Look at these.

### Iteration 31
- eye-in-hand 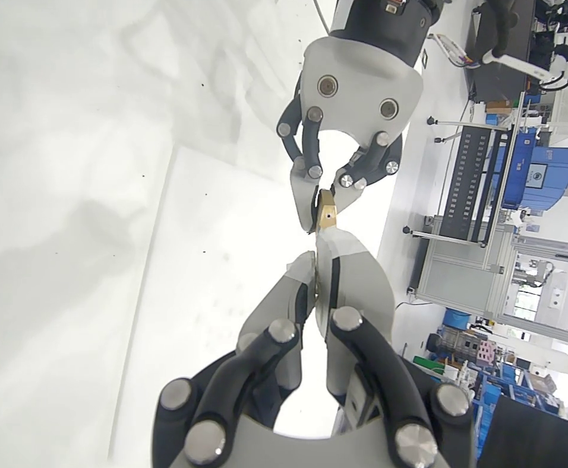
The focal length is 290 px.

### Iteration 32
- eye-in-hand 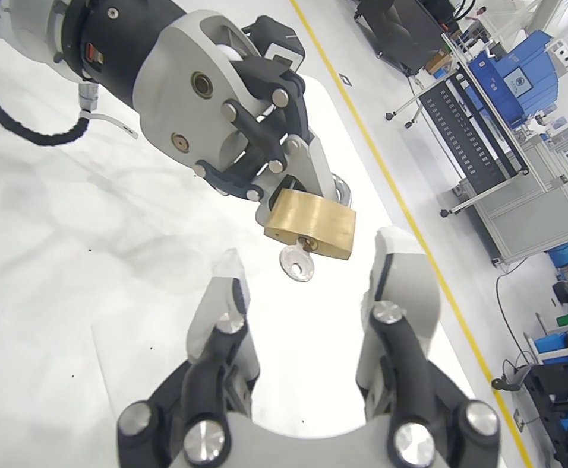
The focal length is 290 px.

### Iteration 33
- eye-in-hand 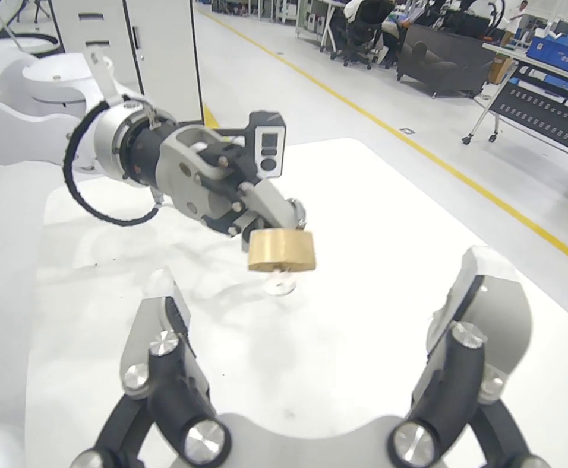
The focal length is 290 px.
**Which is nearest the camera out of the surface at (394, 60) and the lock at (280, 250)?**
lock at (280, 250)

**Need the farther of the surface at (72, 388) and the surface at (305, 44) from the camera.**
surface at (305, 44)

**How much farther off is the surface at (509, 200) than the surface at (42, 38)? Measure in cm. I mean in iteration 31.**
197.7

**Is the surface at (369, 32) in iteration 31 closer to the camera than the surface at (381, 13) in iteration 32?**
Yes

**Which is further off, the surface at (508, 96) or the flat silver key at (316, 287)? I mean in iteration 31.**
surface at (508, 96)

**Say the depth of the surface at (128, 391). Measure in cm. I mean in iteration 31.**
24.0

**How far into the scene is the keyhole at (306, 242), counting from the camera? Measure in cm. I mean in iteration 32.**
15.1

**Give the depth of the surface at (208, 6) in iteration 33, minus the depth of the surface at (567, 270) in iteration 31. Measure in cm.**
293.7

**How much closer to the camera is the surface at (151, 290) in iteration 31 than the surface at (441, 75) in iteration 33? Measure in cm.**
318.0

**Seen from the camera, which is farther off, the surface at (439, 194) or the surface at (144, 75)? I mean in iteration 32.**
surface at (439, 194)

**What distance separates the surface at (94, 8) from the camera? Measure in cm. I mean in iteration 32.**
12.7

